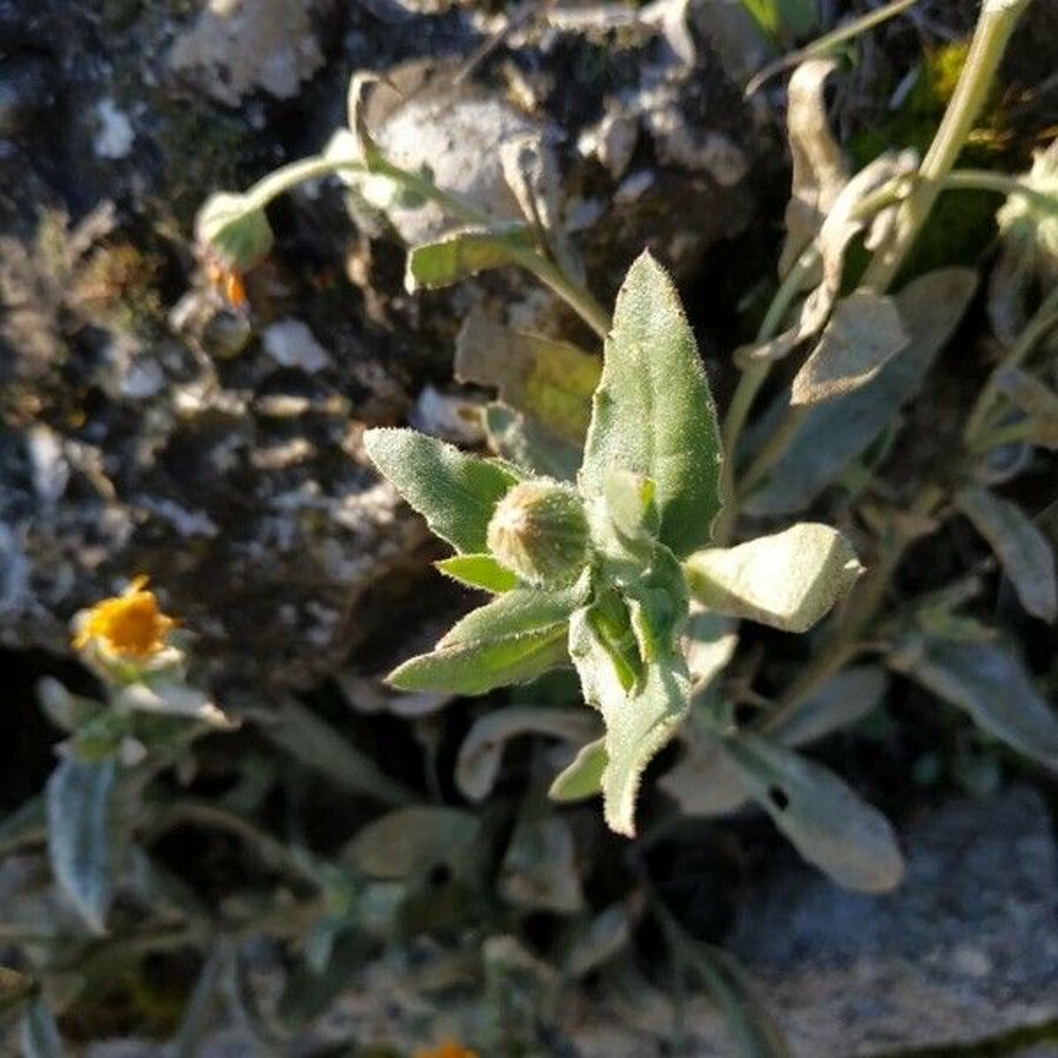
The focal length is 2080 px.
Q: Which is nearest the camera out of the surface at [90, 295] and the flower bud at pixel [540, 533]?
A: Going with the flower bud at pixel [540, 533].
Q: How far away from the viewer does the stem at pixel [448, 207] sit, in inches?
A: 10.2 inches or so.
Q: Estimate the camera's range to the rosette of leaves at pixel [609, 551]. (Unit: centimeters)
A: The depth is 22.7 centimeters.
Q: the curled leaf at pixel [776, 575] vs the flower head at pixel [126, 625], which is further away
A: That would be the flower head.
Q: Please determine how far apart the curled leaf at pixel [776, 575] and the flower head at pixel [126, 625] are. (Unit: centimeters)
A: It's about 11.5 centimeters.
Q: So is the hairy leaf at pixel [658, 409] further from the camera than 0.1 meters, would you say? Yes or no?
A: yes
